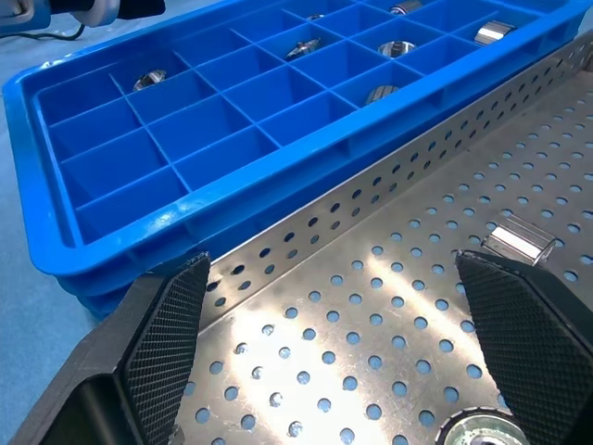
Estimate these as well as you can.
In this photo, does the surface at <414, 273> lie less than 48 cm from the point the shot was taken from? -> Yes.
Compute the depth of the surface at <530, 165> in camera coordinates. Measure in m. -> Approx. 0.248 m.
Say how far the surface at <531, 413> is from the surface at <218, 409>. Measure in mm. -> Approx. 136 mm.
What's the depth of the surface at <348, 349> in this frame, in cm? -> Approx. 18.0 cm.
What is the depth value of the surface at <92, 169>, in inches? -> Approx. 9.2 in.
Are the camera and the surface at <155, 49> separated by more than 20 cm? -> Yes.
